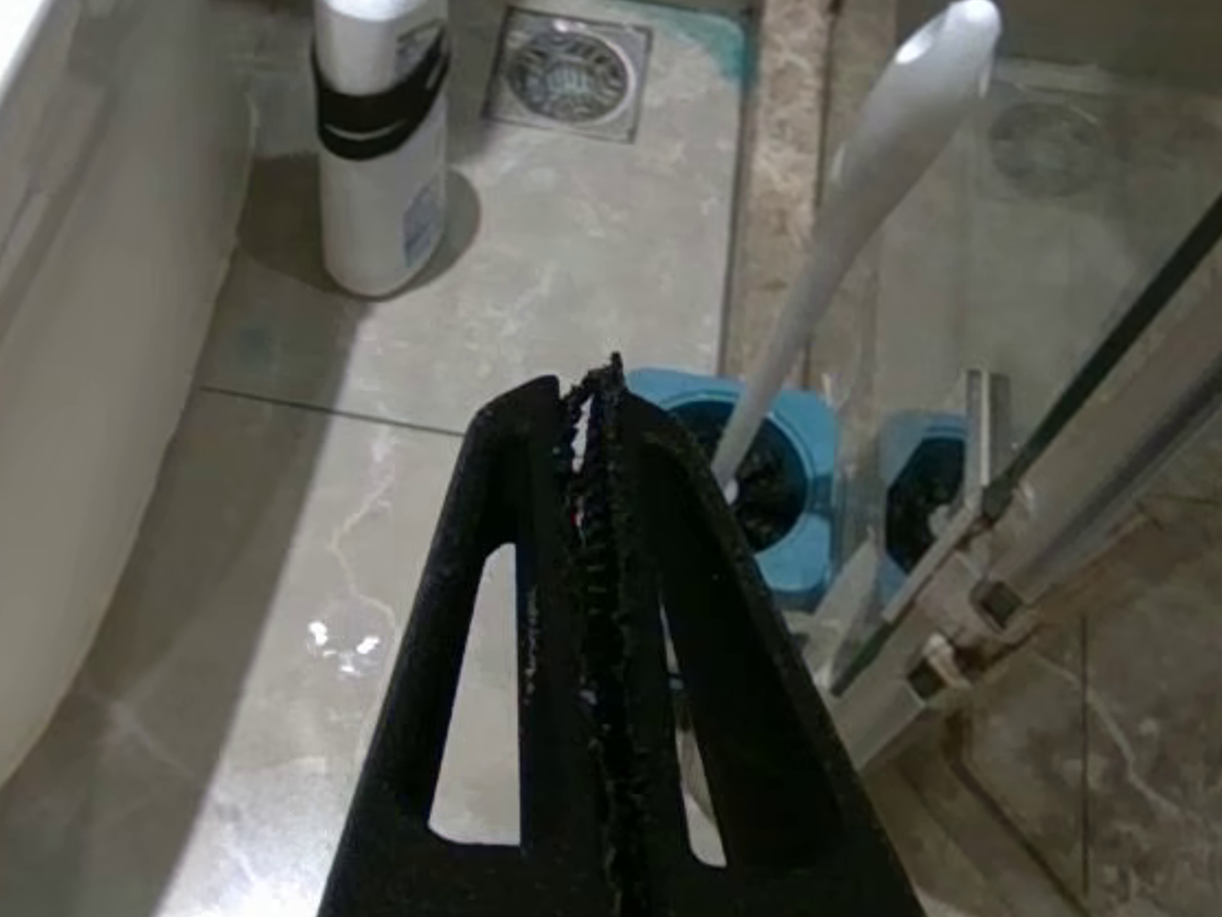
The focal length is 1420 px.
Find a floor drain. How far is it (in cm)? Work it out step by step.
Position in the image: (571, 60)
Edge pixels: (498, 63), (639, 85)
Size in the image = sqrt((639 - 498)^2 + (85 - 63)^2) = 143 px
Physical size ≈ 9.6 cm
Distance from the camera = focal length * physical size / size in the image = 1420 * 9.6 / 143 = 95.3 cm
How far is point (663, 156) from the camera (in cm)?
92.9
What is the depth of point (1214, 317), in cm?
32.1
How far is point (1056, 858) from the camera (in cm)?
70.4
